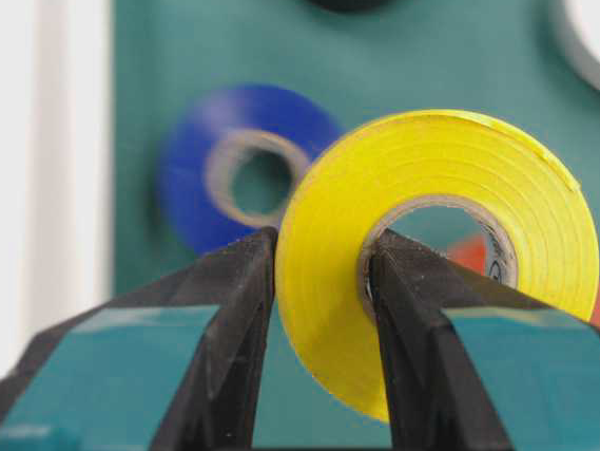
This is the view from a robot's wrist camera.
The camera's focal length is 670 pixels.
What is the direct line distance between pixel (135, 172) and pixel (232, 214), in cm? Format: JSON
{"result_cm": 4.9}
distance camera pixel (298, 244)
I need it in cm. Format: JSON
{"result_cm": 12.2}
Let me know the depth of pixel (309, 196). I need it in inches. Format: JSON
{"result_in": 4.8}
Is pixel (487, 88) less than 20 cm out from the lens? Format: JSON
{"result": false}
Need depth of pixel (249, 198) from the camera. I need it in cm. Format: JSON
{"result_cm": 27.4}
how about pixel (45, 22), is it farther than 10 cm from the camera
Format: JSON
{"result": true}
